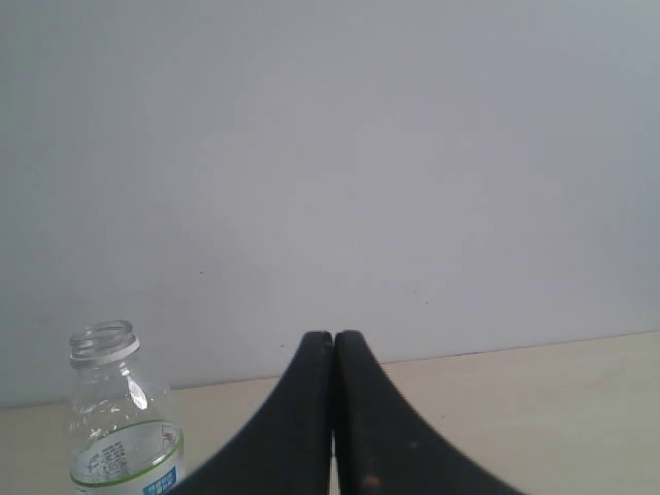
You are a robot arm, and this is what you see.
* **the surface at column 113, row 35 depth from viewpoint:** 60.3 cm
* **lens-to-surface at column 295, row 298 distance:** 70.8 cm
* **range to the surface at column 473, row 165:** 64.9 cm
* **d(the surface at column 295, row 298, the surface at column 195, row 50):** 34.4 cm
